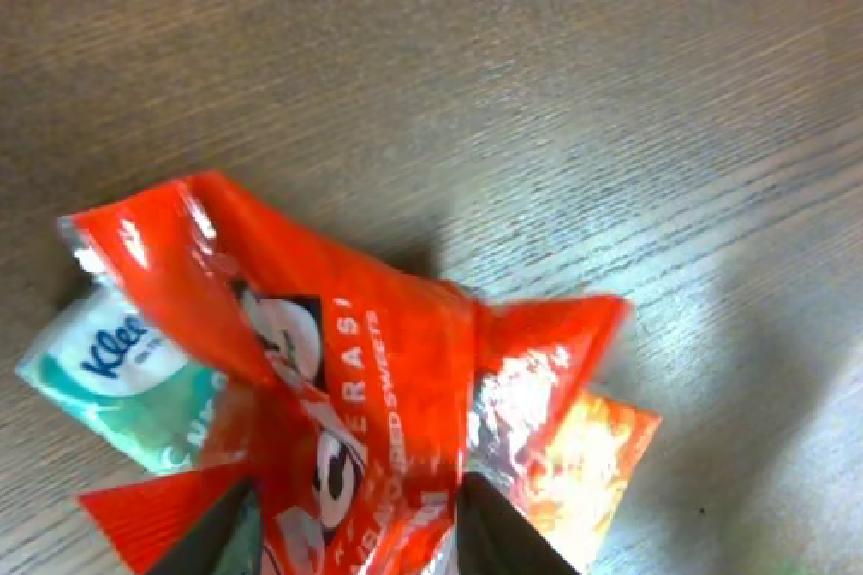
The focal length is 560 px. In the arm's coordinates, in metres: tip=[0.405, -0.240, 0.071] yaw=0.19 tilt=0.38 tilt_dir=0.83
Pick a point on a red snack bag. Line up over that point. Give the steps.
Red snack bag: pixel (350, 334)
Going straight down, the gripper lands at: (358, 503)
Gap right in the image ≈ 0.003 m
Gap up in the image ≈ 0.026 m
Image right, in the arm's axes = (cos(yaw), sin(yaw)) = (cos(0.19), sin(0.19)) = (0.982, 0.189)
Image up, in the arm's axes = (-sin(yaw), cos(yaw)) = (-0.189, 0.982)
Move = gap right × image right + gap up × image up = 0.003 × (0.982, 0.189) + 0.026 × (-0.189, 0.982) = (-0.002, 0.026) m
Target = tip + move = (0.405, -0.240) + (-0.002, 0.026) = (0.403, -0.214) m
Distance to move = √((-0.002)² + 0.026²) = 0.026 m
Lined up already (within 0.02 m)? 0.026 ≥ 0.02, so no
